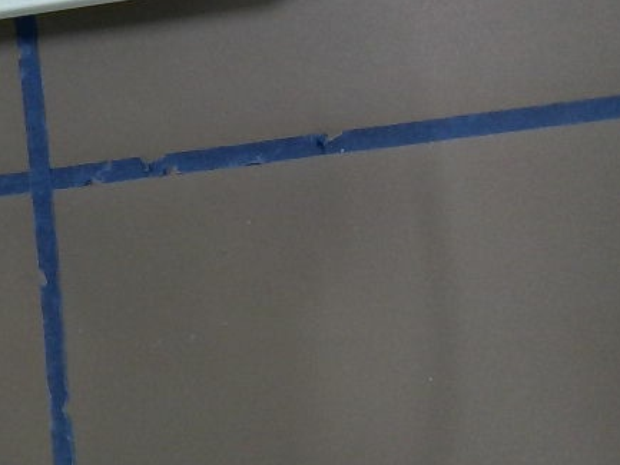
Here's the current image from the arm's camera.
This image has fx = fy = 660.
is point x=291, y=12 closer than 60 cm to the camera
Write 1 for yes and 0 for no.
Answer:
1
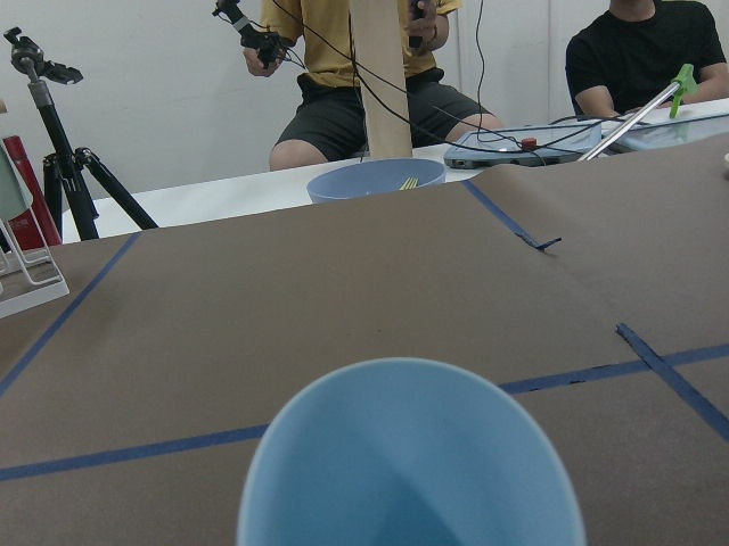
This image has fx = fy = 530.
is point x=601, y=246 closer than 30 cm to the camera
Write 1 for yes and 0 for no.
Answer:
0
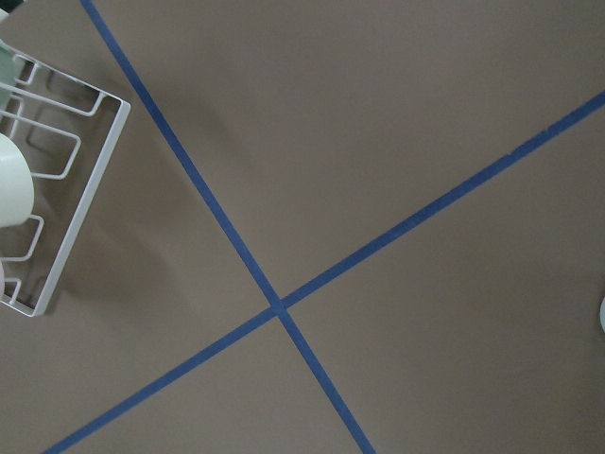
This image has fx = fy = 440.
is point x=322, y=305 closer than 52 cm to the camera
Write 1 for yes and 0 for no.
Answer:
1
